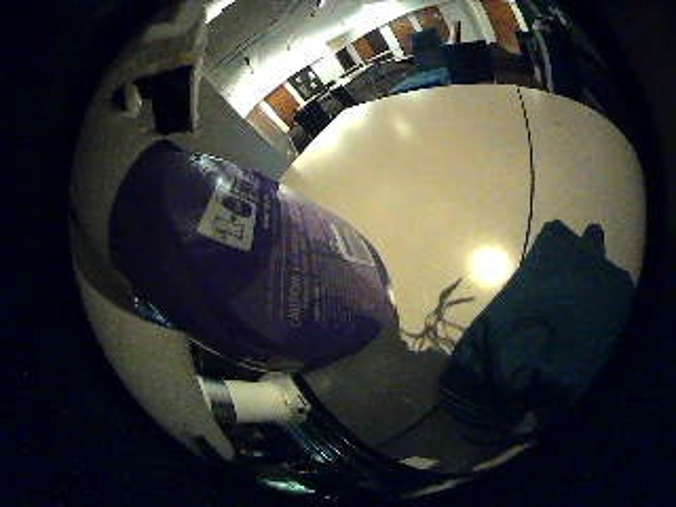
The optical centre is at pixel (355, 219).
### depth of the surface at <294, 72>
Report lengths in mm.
Roughly 3947 millimetres from the viewpoint.

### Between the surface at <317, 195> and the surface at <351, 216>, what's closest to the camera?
That would be the surface at <351, 216>.

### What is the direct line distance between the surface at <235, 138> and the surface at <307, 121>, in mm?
Close to 998 millimetres.

